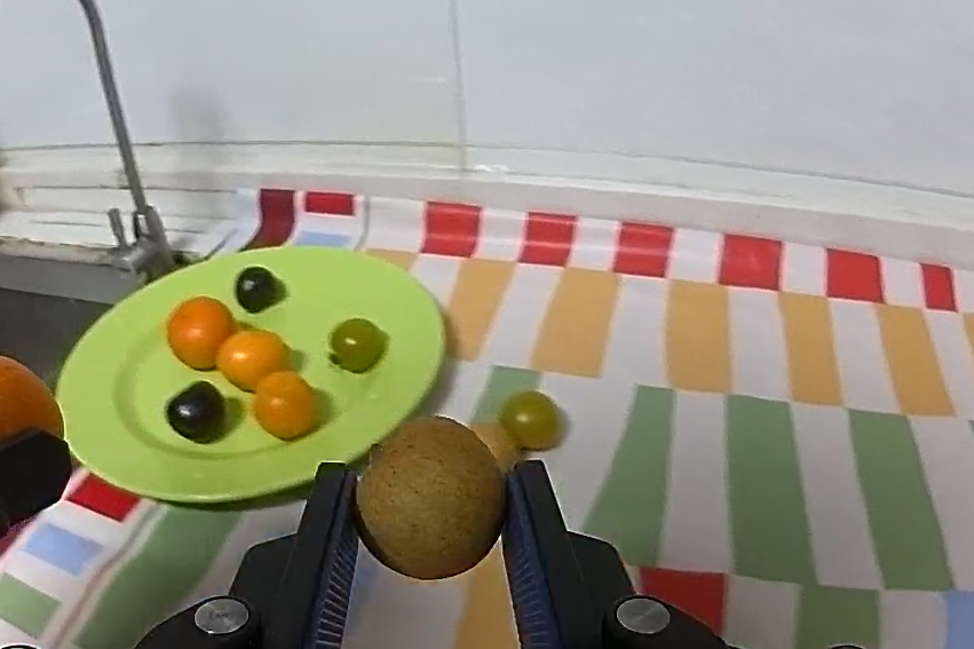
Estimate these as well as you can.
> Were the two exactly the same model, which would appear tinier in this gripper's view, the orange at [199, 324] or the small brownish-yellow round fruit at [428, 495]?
The orange
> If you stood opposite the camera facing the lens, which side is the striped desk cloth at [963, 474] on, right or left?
Left
